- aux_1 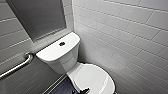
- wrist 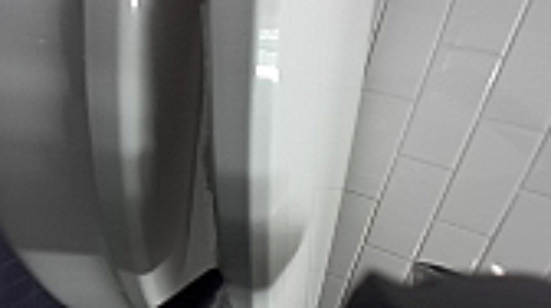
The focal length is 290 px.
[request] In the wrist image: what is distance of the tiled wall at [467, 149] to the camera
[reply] Roughly 42.5 cm.
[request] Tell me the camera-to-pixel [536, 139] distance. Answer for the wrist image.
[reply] Roughly 39.4 cm.
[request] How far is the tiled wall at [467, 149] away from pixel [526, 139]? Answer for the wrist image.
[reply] Roughly 7.0 cm.
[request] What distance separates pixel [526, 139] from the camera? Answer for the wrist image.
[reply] Roughly 39.8 cm.
